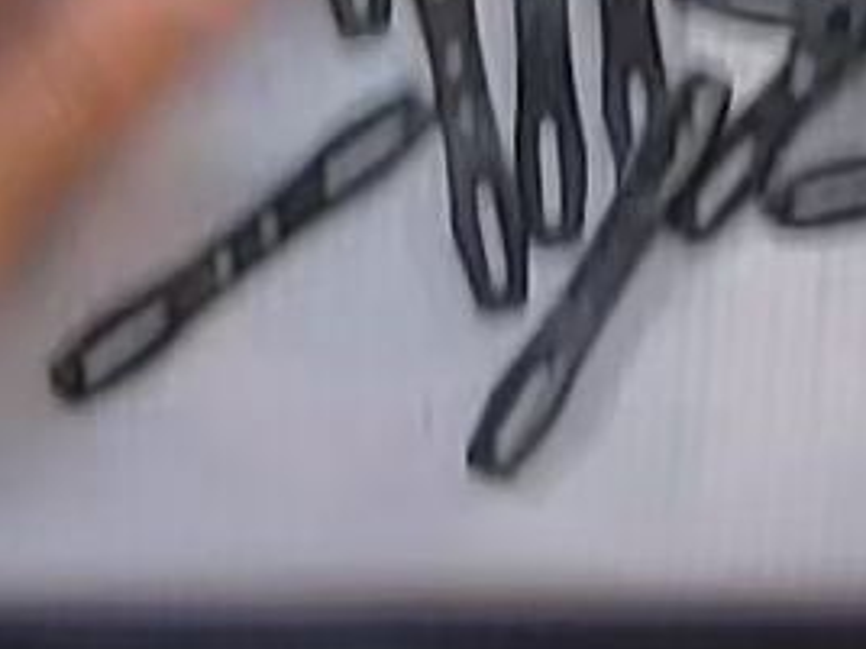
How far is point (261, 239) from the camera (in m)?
0.291
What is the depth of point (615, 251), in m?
0.295
